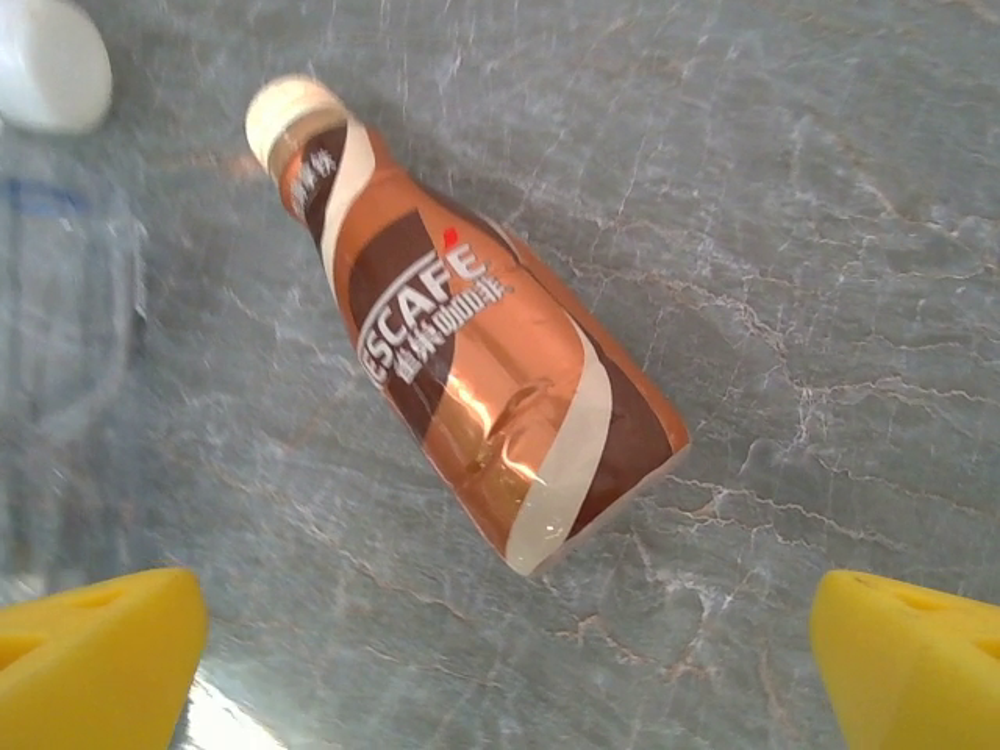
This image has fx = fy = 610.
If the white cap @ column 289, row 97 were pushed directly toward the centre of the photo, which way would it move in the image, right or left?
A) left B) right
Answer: B) right
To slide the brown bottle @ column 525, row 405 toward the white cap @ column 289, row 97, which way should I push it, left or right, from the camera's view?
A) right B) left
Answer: B) left
